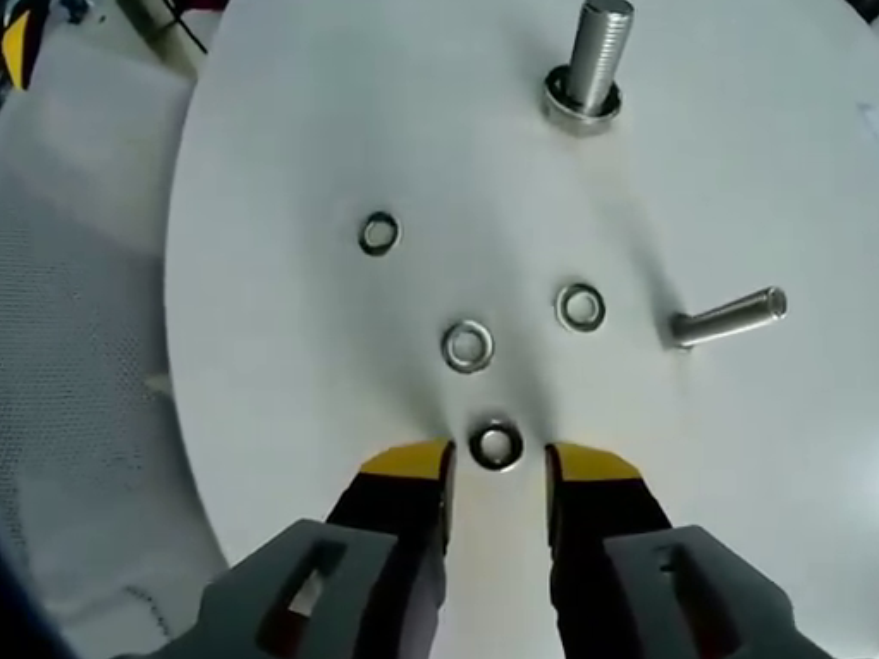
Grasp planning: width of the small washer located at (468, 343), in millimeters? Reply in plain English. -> A grasp on the small washer located at (468, 343) requires a jaw opening of about 18 millimeters.
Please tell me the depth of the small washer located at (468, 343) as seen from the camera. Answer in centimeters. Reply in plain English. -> The estimated depth of the small washer located at (468, 343) from the camera is 13.0 centimeters.
